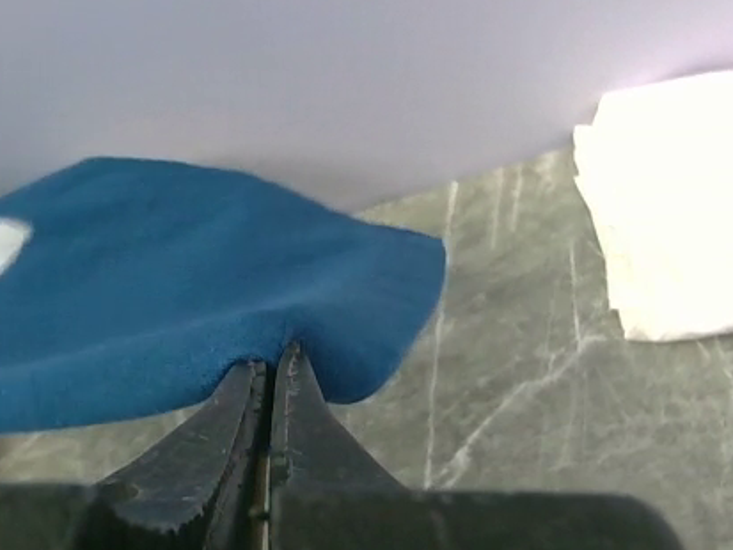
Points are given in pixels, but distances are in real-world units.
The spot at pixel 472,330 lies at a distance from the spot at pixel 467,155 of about 0.17m.
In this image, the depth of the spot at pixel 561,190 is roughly 0.66m.
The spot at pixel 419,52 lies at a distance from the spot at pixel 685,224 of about 0.25m.
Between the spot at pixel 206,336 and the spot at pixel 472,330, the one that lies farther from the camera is the spot at pixel 472,330.
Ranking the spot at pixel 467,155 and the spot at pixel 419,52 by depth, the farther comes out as the spot at pixel 467,155.
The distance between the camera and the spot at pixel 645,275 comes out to 0.57m.
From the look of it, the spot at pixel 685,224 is 0.57m from the camera.
